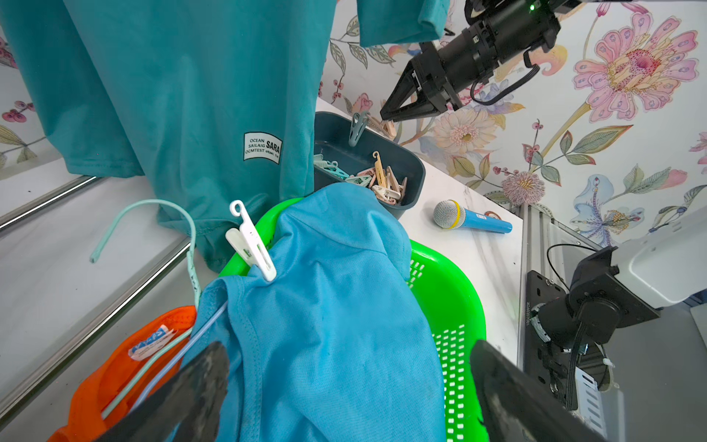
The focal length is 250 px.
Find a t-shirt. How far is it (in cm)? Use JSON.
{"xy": [325, 335], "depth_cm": 21.8}
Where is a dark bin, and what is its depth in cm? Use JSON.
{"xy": [332, 126], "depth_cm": 50.2}
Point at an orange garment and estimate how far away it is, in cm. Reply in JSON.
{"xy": [104, 384], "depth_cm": 14.7}
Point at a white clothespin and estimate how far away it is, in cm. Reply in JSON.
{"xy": [244, 238], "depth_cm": 21.8}
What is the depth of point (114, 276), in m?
0.286
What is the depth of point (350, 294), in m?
0.250
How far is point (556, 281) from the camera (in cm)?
47.6
